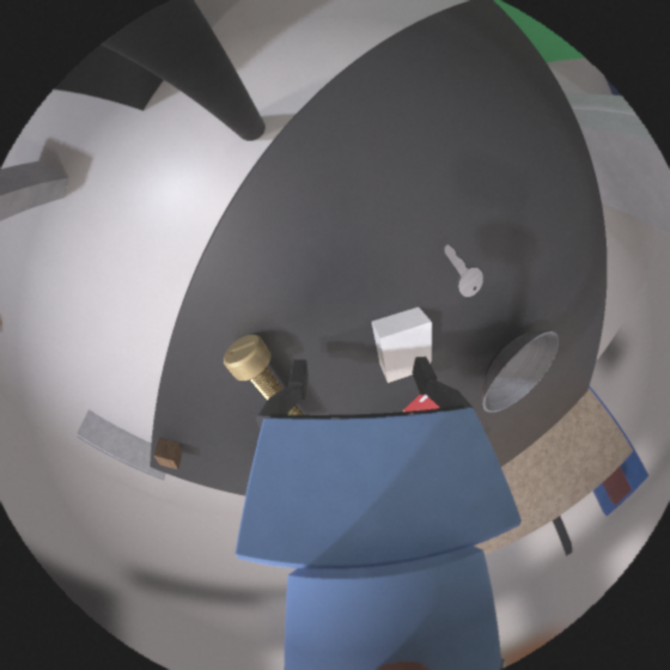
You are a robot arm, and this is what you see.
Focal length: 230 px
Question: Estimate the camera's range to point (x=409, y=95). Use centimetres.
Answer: 8

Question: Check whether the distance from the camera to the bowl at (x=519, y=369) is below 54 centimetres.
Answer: yes

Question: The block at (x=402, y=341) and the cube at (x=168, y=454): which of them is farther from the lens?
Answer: cube

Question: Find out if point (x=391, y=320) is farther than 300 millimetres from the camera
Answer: no

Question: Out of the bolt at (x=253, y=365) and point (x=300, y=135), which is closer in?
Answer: point (x=300, y=135)

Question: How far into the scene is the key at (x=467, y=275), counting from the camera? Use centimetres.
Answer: 15

